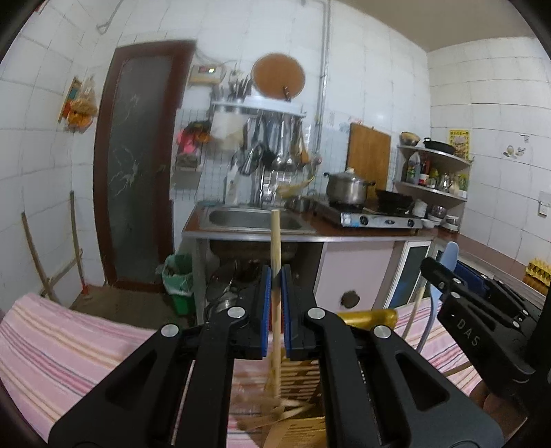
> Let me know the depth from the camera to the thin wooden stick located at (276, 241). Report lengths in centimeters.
13.5 cm
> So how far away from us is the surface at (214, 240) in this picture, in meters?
0.926 m
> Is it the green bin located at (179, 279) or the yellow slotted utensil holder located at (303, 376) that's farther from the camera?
the green bin
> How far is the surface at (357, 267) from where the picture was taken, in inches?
44.0 in
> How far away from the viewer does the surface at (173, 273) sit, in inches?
47.1 in
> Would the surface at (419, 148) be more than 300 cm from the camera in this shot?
no
